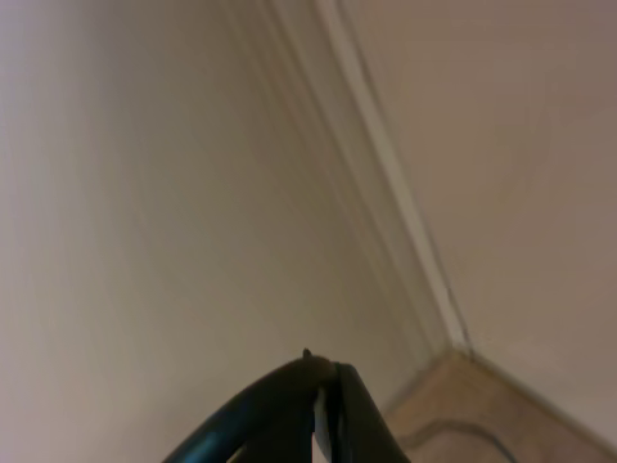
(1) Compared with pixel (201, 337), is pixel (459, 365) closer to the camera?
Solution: no
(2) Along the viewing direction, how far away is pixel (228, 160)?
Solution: 32.8 centimetres
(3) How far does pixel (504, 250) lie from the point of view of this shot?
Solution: 32.9 centimetres
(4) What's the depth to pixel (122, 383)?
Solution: 34.8 centimetres
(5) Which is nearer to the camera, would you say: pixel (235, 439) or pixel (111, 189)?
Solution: pixel (235, 439)
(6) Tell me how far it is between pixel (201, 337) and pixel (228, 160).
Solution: 15.7 centimetres
